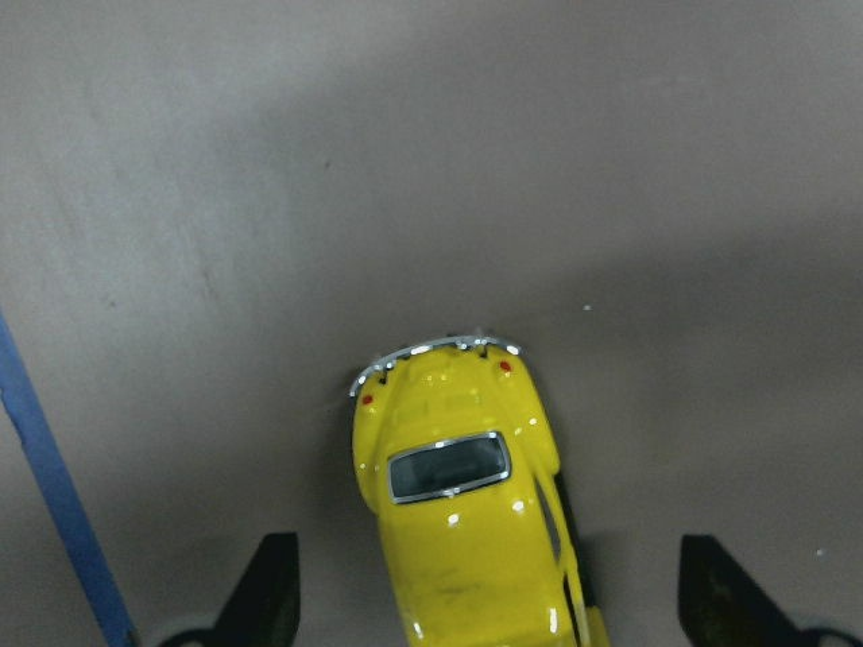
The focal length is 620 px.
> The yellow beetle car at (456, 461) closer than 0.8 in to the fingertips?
no
